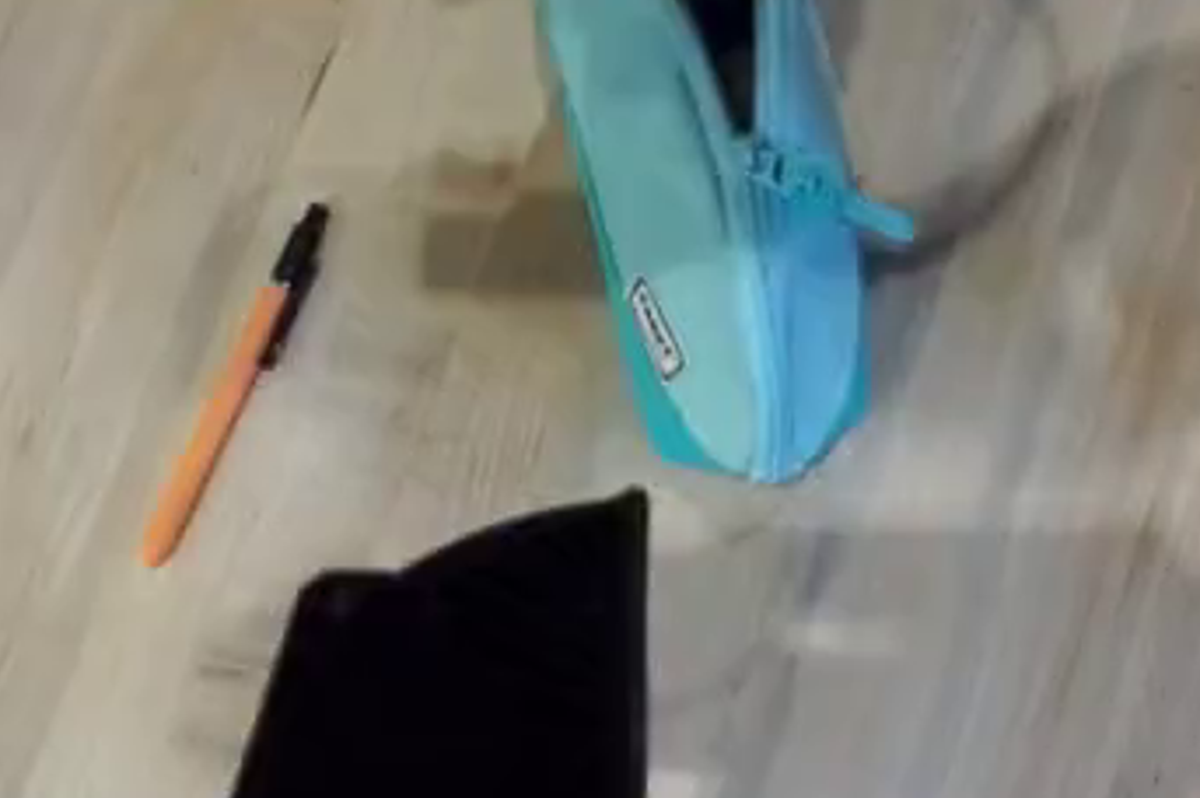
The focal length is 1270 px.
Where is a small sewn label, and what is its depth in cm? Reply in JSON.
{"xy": [666, 355], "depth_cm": 41.3}
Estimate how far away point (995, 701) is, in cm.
41.9
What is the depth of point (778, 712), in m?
0.43
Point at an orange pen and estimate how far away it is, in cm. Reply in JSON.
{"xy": [285, 292], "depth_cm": 47.2}
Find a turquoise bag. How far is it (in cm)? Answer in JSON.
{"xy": [725, 204], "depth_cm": 37.3}
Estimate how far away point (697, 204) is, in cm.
38.2
